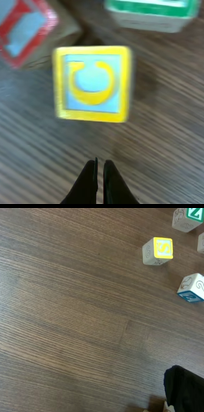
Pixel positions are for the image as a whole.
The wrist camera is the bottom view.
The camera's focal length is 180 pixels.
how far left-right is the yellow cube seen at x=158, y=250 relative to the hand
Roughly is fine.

11 cm right to line up with the yellow cube seen at x=158, y=250.

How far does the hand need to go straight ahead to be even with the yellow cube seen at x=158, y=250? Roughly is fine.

Roughly 19 cm.

